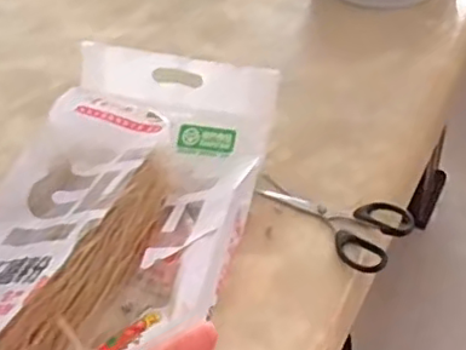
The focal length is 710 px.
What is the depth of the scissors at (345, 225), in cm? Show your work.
Edge pixels: (255, 191), (415, 227)
Physical size across the line of sight ≈ 15.2 cm
Apparent size = sqrt((415 - 255)^2 + (227 - 191)^2) = 164 px
Depth = focal length * physical size / apparent size = 710 * 15.2 / 164 = 65.8 cm
